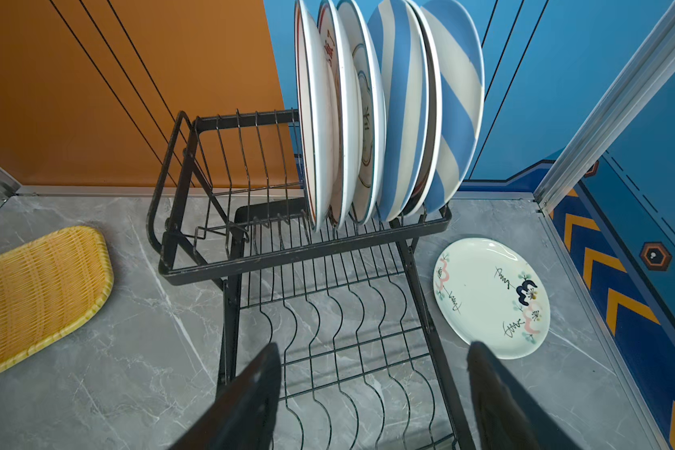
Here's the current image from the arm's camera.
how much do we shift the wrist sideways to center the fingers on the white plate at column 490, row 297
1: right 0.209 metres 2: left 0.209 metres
1
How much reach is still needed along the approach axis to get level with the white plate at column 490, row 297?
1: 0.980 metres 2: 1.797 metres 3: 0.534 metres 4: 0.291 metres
4
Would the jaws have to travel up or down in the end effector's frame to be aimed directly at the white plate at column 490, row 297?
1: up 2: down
2
